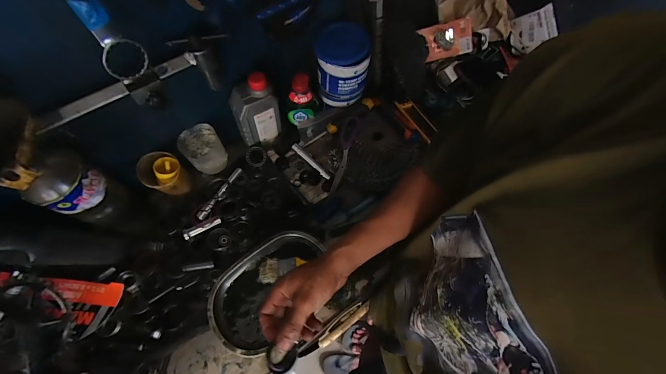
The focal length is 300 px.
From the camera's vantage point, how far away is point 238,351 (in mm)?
476

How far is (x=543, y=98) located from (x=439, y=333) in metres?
0.251

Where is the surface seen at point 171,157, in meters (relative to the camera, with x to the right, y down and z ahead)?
(-0.295, -0.054, 0.549)

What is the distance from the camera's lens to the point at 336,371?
121.6 centimetres

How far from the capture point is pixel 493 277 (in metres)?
0.230

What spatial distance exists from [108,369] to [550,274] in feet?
2.030

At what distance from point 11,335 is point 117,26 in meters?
0.456

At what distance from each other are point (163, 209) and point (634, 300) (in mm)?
676

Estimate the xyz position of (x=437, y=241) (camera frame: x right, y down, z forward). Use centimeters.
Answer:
(11.8, 6.1, 33.9)

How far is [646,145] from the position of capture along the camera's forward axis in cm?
15.7

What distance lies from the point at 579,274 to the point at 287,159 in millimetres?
546

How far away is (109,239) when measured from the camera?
19.81 inches

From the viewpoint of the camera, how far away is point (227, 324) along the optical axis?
0.503m

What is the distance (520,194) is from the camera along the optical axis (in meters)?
0.215

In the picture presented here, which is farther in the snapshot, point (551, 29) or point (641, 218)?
point (551, 29)

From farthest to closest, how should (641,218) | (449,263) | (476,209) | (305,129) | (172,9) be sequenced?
1. (305,129)
2. (172,9)
3. (449,263)
4. (476,209)
5. (641,218)

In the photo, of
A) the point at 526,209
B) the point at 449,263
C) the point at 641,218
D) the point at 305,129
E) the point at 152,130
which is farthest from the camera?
the point at 305,129

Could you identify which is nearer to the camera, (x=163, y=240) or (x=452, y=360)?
(x=452, y=360)

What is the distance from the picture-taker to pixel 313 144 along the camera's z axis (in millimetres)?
663

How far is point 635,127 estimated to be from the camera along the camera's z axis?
0.164 m

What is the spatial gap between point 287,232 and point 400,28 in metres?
0.463

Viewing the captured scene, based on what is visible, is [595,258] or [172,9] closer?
[595,258]

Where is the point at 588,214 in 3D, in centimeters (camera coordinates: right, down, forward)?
(15.0, 1.6, 17.6)
